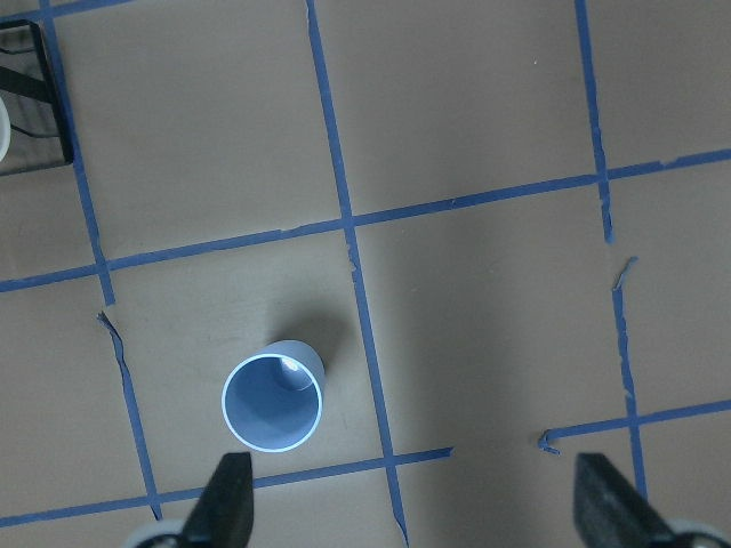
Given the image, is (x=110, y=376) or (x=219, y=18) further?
(x=110, y=376)

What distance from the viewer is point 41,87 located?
1.564 ft

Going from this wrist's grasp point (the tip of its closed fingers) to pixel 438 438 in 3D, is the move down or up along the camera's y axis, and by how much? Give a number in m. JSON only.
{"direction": "down", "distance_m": 0.104}

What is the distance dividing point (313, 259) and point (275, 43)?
202 millimetres

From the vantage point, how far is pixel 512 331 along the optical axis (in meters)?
0.511

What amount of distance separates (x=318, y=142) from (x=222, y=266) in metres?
0.150

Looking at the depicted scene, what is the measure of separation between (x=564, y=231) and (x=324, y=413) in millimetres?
291

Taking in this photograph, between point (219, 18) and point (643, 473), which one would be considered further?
point (643, 473)

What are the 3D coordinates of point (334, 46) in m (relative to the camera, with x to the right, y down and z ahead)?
(-0.032, -0.211, 0.487)

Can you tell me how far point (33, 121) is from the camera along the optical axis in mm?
494

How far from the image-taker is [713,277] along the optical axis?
0.502 meters

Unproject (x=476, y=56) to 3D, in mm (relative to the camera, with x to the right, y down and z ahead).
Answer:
(99, -201, 485)

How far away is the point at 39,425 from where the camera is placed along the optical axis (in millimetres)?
528

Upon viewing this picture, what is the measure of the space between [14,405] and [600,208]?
0.603 meters

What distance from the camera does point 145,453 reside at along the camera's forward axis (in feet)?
1.740

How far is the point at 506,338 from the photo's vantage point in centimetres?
51.2

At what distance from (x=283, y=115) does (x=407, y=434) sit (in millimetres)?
329

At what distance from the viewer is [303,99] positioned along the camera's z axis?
49.2cm

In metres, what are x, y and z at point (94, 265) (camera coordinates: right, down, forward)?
(-0.265, -0.010, 0.511)

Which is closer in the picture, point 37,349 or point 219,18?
point 219,18

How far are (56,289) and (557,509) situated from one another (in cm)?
53.9

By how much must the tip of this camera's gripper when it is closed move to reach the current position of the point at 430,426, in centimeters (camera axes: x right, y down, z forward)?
(4.8, 9.1, 36.2)

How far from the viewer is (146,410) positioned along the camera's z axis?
526 millimetres

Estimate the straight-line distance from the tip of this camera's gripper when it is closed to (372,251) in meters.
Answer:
0.355

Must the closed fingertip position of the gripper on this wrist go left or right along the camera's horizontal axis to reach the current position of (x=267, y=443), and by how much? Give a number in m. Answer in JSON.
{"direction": "left", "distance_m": 0.094}
